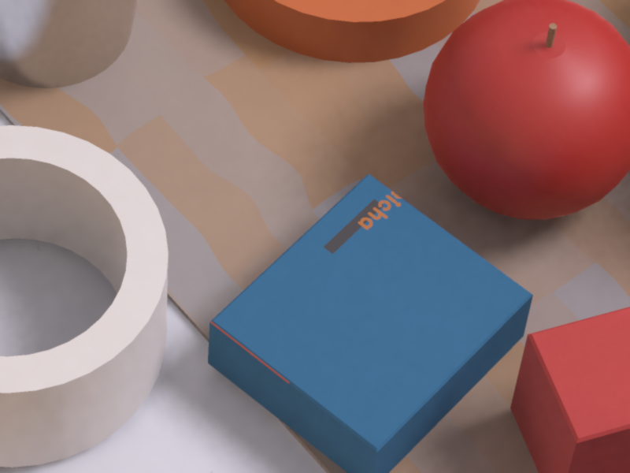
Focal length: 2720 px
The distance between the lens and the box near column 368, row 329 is 89 cm.
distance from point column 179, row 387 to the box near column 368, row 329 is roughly 7 cm
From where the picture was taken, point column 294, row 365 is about 88 cm away.
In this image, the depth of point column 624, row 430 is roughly 85 cm.
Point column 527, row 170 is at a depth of 90 cm.
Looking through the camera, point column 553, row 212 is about 92 cm away.
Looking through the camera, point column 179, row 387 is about 91 cm away.
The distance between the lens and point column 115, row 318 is 86 cm.
